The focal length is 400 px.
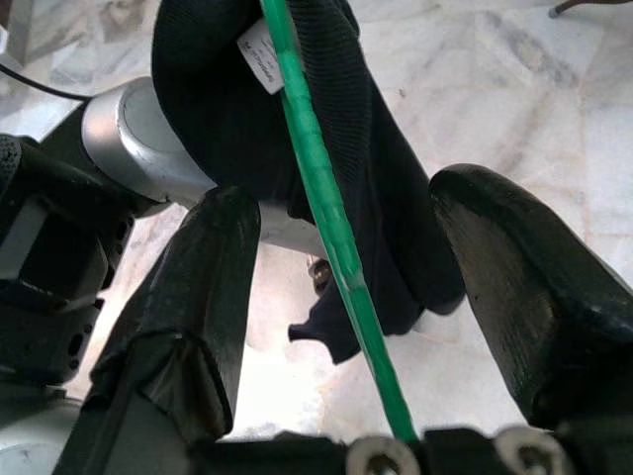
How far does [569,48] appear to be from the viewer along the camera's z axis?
87.3cm

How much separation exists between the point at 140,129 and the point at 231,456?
9.02 inches

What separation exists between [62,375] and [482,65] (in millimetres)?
991

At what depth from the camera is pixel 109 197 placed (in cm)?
23.4

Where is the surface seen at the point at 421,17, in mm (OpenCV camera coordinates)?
(267, -557, 1015)

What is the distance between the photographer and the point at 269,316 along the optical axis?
0.841 m

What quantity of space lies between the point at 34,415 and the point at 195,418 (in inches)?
6.67

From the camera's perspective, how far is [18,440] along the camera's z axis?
180 millimetres

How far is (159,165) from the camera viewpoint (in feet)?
0.810

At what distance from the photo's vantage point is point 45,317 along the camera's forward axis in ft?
0.671

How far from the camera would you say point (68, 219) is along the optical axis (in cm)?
20.0

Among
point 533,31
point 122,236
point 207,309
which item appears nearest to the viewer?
point 207,309

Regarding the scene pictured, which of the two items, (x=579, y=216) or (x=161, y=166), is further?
(x=579, y=216)

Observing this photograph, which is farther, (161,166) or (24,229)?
(161,166)

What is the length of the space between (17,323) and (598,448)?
233 millimetres

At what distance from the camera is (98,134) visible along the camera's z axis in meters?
0.246

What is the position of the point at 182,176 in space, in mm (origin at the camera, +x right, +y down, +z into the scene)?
(-83, -36, 246)

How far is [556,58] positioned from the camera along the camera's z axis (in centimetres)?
87.5

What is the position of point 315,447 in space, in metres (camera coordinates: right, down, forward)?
(0.000, 0.033, 0.062)

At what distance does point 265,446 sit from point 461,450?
0.030 meters

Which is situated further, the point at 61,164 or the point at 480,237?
the point at 61,164

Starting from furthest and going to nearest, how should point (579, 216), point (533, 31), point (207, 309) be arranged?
point (533, 31)
point (579, 216)
point (207, 309)

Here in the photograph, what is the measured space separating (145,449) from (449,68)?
102.8 centimetres
